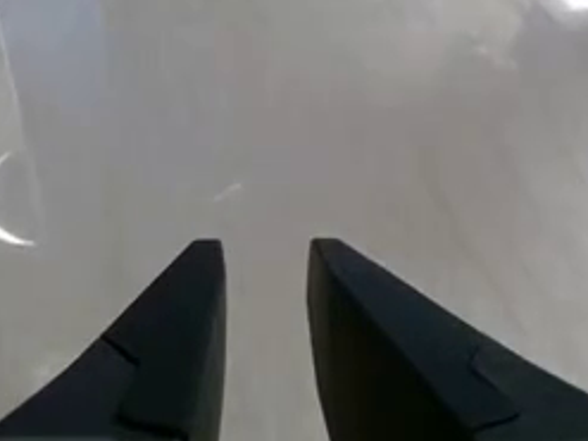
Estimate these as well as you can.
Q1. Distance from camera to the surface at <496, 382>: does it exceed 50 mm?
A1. Yes.

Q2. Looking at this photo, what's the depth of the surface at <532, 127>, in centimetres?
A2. Somewhere near 28.1 cm.

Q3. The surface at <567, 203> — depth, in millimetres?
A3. Maybe 262 mm.

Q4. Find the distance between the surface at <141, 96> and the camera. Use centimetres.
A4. Maybe 25.9 cm.

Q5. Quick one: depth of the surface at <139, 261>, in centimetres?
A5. Depth: 22.1 cm.

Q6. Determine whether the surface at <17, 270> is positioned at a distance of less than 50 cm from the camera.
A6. Yes.

